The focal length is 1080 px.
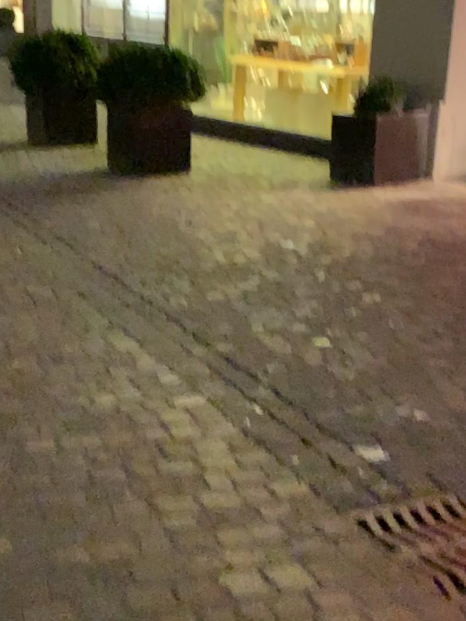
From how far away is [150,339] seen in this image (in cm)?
423

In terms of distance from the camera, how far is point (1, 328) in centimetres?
422

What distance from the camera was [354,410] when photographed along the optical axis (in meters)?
3.63

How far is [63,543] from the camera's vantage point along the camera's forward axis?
2636mm

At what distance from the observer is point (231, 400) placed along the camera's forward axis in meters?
3.67

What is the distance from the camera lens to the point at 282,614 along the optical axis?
2.39m

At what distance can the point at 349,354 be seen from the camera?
4173 mm

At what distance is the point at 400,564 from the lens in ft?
8.73

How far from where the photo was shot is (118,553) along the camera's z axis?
261cm
